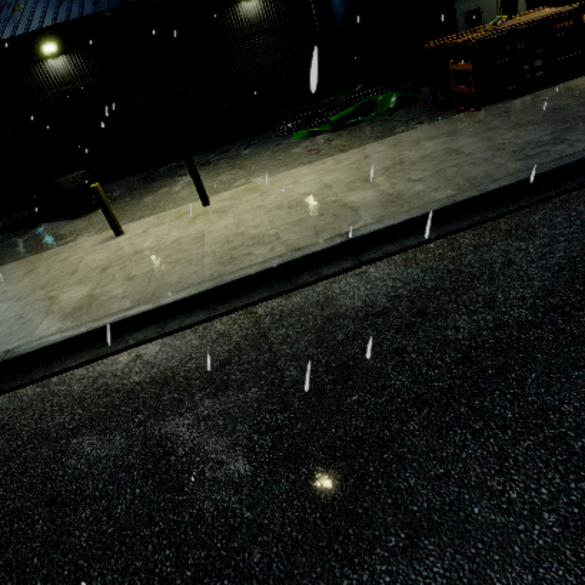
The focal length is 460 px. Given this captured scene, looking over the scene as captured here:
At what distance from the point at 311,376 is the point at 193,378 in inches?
56.2

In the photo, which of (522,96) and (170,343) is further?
(522,96)

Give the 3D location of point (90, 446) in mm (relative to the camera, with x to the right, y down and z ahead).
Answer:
(-1981, 1523, 4751)

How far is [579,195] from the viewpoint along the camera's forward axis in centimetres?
617

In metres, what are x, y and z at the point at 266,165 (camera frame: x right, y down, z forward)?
(-0.71, -3.72, 13.26)

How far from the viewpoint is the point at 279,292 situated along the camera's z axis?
6260 millimetres

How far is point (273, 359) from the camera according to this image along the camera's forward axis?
16.6 ft

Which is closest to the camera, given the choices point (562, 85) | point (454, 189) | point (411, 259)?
point (411, 259)

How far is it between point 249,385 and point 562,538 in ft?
9.83

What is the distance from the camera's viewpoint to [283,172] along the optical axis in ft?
39.0

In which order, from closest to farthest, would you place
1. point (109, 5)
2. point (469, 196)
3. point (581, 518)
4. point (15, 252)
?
point (581, 518)
point (469, 196)
point (15, 252)
point (109, 5)

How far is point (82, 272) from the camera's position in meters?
8.93

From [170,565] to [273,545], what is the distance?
0.75 metres

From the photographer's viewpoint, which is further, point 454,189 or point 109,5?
point 109,5

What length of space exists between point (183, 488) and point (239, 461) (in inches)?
19.2

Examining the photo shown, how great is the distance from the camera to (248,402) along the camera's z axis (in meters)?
4.57

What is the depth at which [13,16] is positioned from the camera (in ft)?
58.4

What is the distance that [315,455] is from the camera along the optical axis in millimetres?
3746

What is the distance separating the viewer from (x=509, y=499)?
9.59 ft

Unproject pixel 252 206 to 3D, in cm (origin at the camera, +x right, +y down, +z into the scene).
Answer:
(-80, -178, 946)

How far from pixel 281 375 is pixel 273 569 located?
1.96m

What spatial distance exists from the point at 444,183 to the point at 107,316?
5.59 metres

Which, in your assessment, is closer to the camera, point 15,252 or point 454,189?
point 454,189
